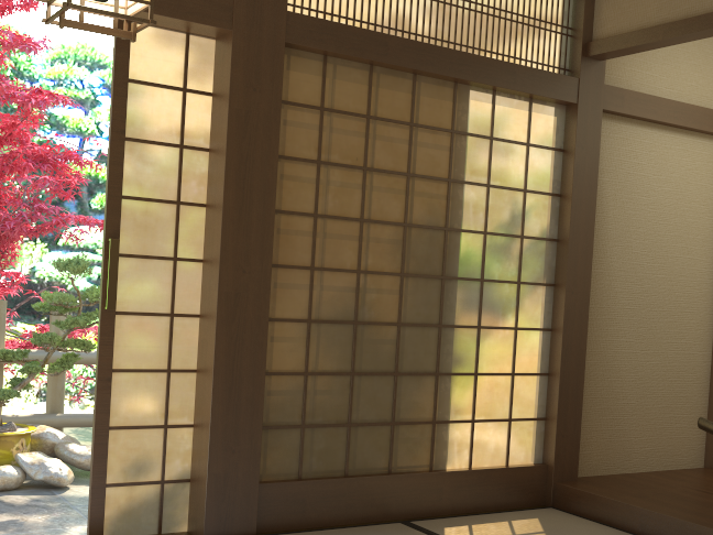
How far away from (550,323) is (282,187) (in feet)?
5.91

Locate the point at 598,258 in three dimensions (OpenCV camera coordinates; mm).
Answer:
(1386, -54, 5556)

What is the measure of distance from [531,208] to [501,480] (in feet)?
4.87

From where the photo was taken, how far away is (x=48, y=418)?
6555 mm

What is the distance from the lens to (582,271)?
539 cm

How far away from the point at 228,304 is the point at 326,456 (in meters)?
0.93

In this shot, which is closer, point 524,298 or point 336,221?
point 336,221

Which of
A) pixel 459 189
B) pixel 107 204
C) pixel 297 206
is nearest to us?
pixel 107 204

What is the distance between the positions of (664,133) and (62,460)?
4.14 meters

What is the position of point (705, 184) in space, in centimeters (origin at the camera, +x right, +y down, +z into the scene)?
(217, -52, 602)

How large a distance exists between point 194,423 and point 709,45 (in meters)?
3.90

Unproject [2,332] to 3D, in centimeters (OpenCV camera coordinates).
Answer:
(-232, 43, 649)

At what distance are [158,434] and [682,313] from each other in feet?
10.9

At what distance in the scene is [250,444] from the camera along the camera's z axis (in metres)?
4.37

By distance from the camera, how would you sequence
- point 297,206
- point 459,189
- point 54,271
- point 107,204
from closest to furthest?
1. point 107,204
2. point 297,206
3. point 459,189
4. point 54,271

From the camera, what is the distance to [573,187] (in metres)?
5.34

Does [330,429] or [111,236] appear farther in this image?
[330,429]

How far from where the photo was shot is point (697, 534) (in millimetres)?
4485

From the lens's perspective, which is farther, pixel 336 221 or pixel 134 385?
pixel 336 221

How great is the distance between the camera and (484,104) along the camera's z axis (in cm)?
513

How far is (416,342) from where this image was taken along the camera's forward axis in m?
4.94

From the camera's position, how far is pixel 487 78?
16.5ft

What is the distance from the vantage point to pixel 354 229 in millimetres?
4738
